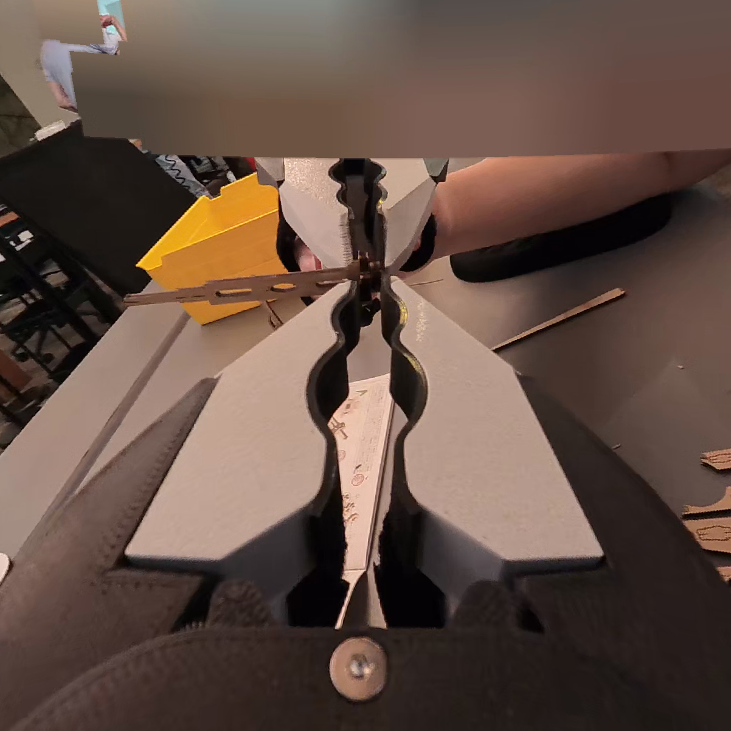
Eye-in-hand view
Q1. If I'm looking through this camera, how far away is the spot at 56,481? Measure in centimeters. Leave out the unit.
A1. 48

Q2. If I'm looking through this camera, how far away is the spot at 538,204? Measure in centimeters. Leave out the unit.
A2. 36

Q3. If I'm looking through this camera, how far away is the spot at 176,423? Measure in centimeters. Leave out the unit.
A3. 9

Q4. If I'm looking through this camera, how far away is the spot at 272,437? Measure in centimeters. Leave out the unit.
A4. 8

